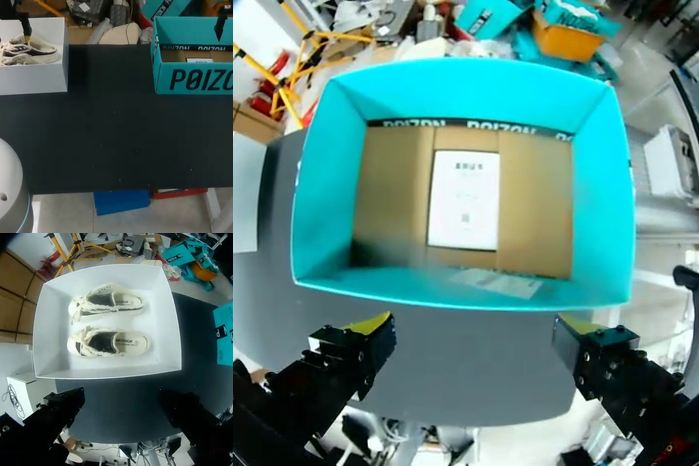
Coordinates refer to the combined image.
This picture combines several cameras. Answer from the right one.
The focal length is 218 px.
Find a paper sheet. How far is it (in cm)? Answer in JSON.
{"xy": [463, 198], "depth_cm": 34.5}
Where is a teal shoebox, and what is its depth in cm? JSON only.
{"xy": [455, 287], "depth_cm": 24.3}
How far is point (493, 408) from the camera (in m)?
0.351
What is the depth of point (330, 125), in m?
0.226
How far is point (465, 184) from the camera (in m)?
0.344
